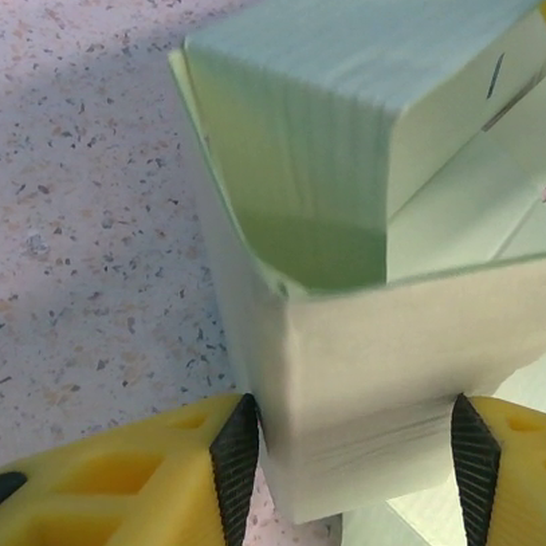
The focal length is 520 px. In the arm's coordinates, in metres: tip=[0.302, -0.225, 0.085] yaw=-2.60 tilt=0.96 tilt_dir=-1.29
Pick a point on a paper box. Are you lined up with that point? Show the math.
Paper box: at (389, 313)
Spot straight below the gripper: (355, 423)
Error right in the picture ≈ -0.009 m, ignoring height (the point only appears right of the landing spot because of the viewpoint)
Error up in the picture ≈ 0.009 m
Picture right, in the arm's axes = (cos(yaw), sin(yaw)) = (cos(-2.60), sin(-2.60)) = (-0.857, -0.516)
Picture up, in the arm's axes = (-sin(yaw), cos(yaw)) = (0.516, -0.857)
Move = error right · picture right + error up · picture up = -0.009 · (-0.857, -0.516) + 0.009 · (0.516, -0.857) = (0.012, -0.003) m
New position = tip + move = (0.302, -0.225) + (0.012, -0.003) = (0.314, -0.228) m
Distance to move = √(0.012² + (-0.003)²) = 0.012 m
Lined up (within 0.02 m)? 0.012 < 0.02, so yes
